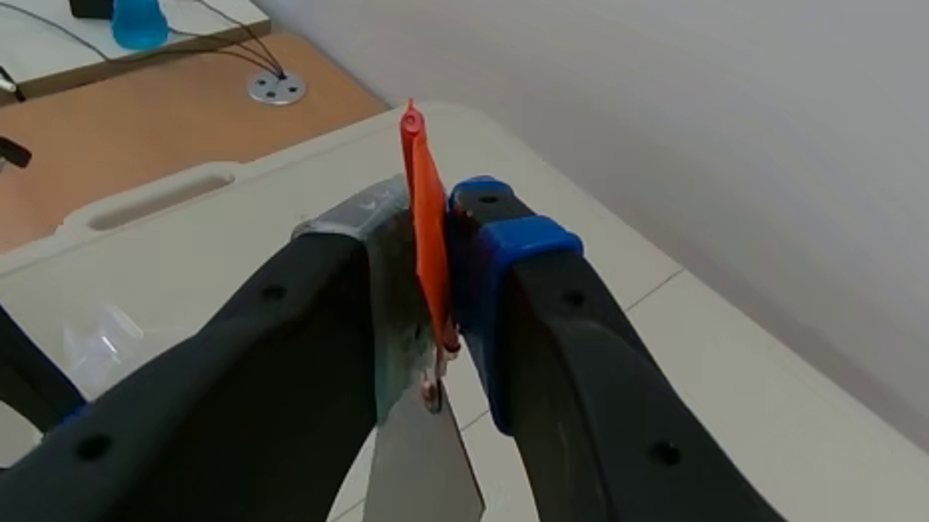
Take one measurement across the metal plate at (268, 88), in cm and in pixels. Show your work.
Physical size ≈ 7.3 cm
Edge pixels: (248, 88), (306, 88)
Size in the image = 306 - 248 = 58 px
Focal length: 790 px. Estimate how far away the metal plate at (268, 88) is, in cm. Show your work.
Distance = focal length * physical size / size in the image = 790 * 7.3 / 58 = 99.4 cm
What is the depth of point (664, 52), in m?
0.707
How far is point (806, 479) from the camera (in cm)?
47.4
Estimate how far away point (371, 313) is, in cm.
10.5
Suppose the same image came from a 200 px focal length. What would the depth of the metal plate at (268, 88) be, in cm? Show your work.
Distance = focal length * physical size / size in the image = 200 * 7.3 / 58 = 25.2 cm
